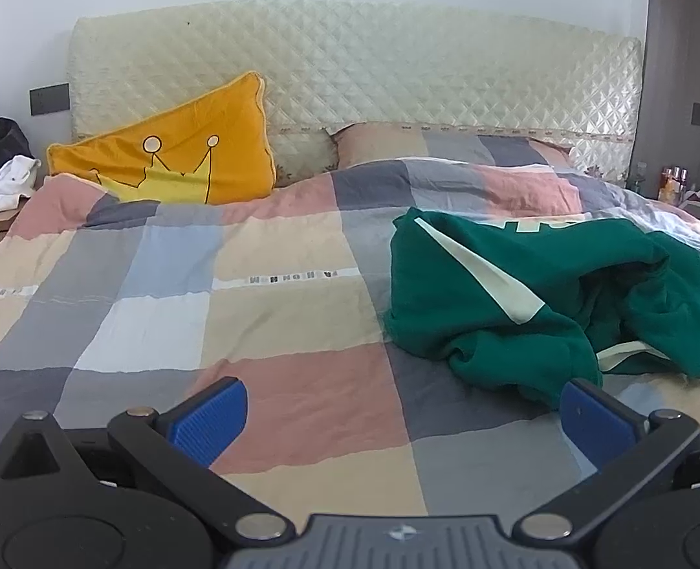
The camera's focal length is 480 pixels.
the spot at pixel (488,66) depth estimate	1.285 m
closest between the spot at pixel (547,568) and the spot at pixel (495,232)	the spot at pixel (547,568)
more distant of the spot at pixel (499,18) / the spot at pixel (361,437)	the spot at pixel (499,18)
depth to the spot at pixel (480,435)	0.450 m
